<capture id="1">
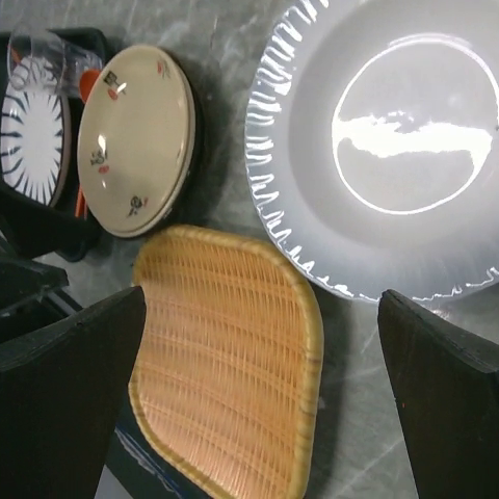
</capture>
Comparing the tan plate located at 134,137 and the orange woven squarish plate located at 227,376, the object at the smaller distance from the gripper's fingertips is the orange woven squarish plate.
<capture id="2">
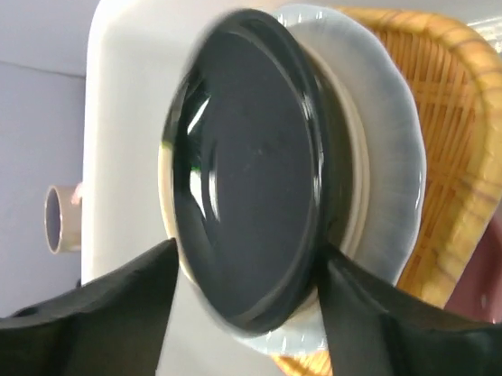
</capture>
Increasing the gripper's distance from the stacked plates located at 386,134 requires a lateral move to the left.
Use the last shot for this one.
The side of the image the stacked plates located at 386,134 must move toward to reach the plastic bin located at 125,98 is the left.
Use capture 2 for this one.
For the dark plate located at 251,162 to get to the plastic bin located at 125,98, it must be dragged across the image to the left.
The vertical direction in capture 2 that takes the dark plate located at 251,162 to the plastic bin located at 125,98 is up.
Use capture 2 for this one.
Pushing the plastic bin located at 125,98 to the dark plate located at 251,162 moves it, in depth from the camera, closer
